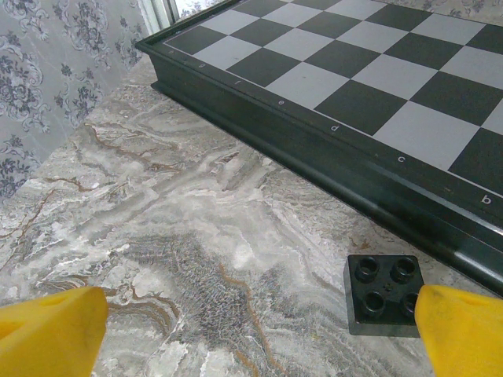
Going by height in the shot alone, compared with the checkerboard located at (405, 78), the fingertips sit lower.
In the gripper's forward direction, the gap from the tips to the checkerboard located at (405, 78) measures 5.5 inches.
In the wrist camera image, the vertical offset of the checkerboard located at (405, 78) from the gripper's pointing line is 2.0 inches up.
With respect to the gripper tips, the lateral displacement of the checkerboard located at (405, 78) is 3.7 inches right.
